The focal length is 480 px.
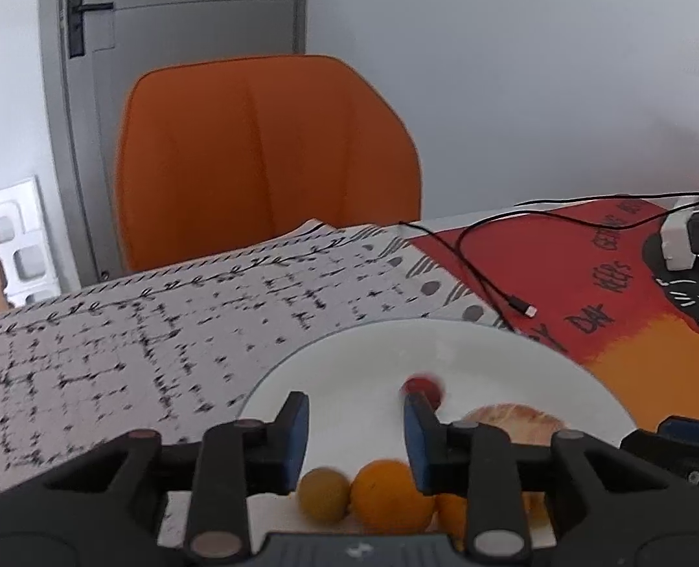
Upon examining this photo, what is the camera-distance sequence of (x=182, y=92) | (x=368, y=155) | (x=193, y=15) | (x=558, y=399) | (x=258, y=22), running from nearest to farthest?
(x=558, y=399) → (x=182, y=92) → (x=368, y=155) → (x=193, y=15) → (x=258, y=22)

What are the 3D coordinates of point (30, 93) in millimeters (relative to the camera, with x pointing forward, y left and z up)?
(1165, 989, 588)

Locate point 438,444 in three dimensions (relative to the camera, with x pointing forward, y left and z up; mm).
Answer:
(102, -20, -36)

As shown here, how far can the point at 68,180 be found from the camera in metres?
1.350

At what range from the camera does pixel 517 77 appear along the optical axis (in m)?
0.872

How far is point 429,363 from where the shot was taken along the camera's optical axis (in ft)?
0.942

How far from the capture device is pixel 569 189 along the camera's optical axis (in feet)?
2.772

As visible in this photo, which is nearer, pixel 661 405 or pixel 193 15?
pixel 661 405

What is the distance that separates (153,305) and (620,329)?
0.392m

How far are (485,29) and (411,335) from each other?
2.875ft

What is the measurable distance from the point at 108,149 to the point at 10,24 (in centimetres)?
55.2

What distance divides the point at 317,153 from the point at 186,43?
97.1 cm

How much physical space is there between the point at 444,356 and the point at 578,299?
0.650 feet

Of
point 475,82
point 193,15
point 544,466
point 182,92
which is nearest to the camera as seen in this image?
point 544,466

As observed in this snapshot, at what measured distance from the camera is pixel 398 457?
0.247 metres

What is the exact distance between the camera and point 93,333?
1.080 ft

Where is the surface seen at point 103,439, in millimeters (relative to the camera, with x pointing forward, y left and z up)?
(243, 143, -90)

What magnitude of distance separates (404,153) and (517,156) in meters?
0.325

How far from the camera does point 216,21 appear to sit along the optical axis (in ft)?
4.510

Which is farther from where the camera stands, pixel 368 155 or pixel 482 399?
pixel 368 155

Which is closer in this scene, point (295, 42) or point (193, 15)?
point (193, 15)

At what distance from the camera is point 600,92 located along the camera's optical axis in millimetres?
718

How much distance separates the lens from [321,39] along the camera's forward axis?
147.3cm
